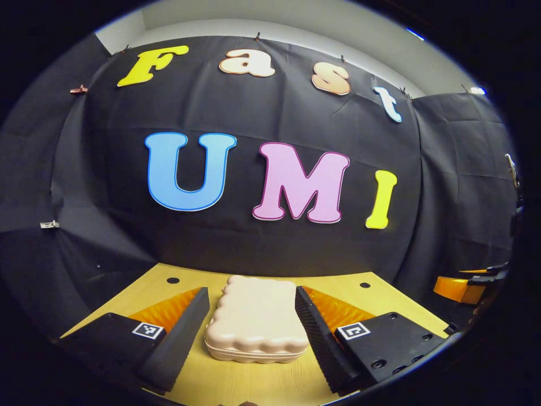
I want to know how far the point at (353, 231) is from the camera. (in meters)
Approximately 0.716 meters.
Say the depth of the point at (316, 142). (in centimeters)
The point at (316, 142) sits about 61.9 centimeters away.
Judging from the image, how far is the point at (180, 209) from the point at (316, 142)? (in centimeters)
~57.5 centimeters
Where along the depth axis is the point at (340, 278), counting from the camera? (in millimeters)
I'd estimate 758 millimeters.
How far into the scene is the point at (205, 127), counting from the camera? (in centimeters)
Estimated at 57.4 centimeters.
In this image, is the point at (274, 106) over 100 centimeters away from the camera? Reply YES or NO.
NO
